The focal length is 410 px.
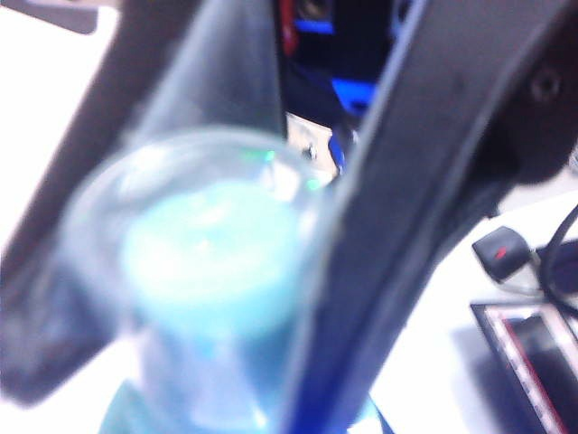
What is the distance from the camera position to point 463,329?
435mm

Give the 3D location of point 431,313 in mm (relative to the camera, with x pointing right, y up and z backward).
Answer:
(137, -97, -420)

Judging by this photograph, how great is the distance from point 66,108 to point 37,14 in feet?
0.324

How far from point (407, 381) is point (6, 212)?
31.7 centimetres

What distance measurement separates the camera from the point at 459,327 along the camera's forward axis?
433 millimetres

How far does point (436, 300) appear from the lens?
1.435ft

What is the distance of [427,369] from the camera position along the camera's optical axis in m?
0.371

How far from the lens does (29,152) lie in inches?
10.47

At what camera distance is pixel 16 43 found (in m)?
0.305

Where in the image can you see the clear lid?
(209,262)

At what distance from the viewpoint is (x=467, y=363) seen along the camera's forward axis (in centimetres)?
40.6

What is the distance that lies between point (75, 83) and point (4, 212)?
0.130 m

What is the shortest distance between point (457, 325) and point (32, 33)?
1.536ft

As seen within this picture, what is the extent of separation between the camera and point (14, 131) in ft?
0.877

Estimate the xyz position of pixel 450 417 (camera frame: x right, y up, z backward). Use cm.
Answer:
(13.1, -17.0, -35.1)
